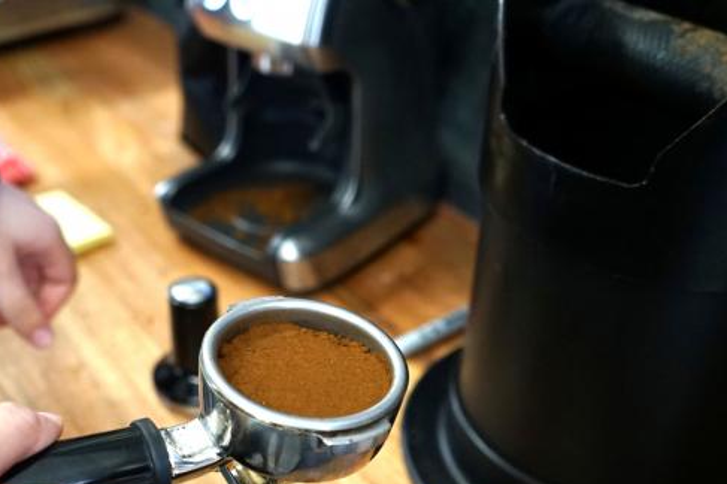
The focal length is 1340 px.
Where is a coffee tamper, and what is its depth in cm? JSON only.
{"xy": [185, 341], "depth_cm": 71.0}
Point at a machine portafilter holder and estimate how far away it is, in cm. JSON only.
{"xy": [232, 429], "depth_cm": 52.5}
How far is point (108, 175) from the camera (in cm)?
91.7
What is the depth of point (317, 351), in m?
0.548
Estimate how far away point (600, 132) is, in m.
0.631
